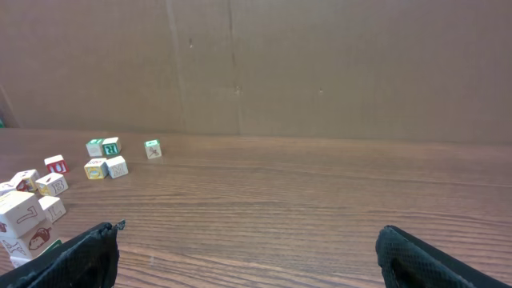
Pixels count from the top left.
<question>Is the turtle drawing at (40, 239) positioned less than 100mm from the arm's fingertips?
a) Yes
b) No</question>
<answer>b) No</answer>
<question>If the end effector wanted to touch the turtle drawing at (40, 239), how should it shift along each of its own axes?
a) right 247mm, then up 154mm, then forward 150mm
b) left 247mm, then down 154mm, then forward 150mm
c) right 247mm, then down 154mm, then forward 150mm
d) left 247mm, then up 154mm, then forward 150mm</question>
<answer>b) left 247mm, then down 154mm, then forward 150mm</answer>
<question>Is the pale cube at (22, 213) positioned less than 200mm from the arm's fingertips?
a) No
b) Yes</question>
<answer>a) No</answer>
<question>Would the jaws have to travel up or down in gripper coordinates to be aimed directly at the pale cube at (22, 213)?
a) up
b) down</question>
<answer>b) down</answer>
